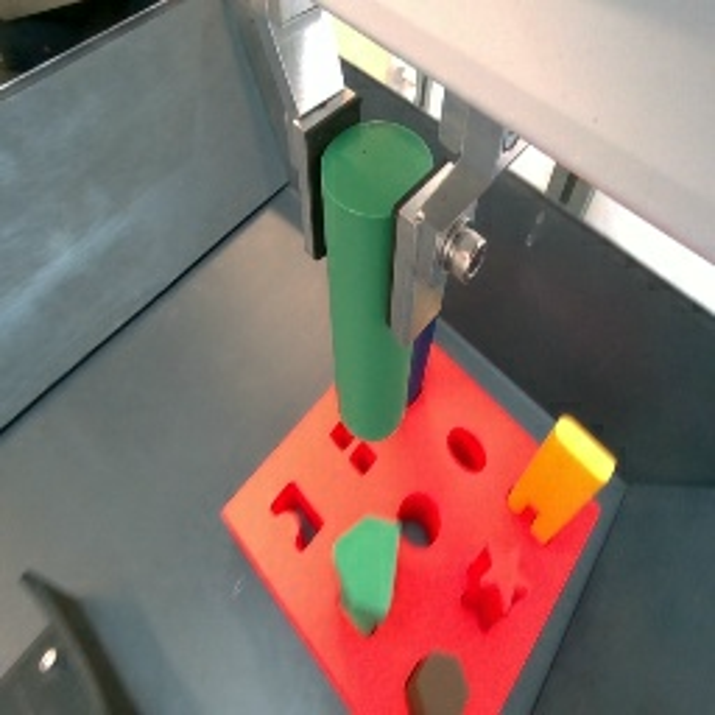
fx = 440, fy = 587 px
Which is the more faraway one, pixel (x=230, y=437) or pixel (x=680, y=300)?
pixel (x=230, y=437)
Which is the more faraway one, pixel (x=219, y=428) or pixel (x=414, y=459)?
pixel (x=219, y=428)
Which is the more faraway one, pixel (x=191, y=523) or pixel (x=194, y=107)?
pixel (x=194, y=107)
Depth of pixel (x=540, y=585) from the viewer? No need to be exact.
0.34 meters
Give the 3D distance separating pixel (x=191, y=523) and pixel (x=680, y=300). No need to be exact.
0.44 meters
